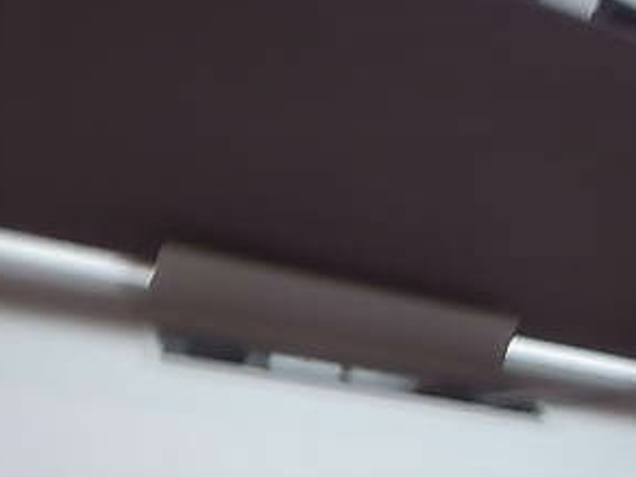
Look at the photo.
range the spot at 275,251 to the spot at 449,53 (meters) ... 0.23
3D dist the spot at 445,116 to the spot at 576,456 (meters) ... 0.32
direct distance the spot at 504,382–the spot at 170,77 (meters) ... 0.44
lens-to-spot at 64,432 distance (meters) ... 0.62
